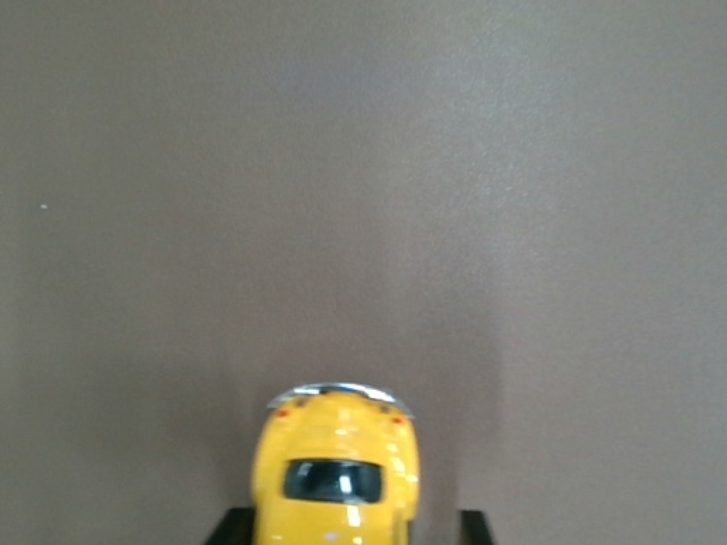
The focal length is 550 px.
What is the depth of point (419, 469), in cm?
17.1
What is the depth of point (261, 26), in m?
0.17
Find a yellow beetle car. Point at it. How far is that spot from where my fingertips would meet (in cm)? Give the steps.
Where the fingertips would meet: pixel (359, 537), depth ~ 16.4 cm
Yellow beetle car: pixel (333, 477), depth ~ 13.0 cm
Forward = object depth - fingertip depth = 13.0 - 16.4 = -3.4 cm
Right of the fingertips ~ -0.4 cm
Down from the fingertips ~ -2.6 cm
Distance = sqrt(forward**2 + right**2 + down**2) = sqrt((-3.4)**2 + (-0.4)**2 + (-2.6)**2) = 4.3 cm
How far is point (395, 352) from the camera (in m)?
0.17
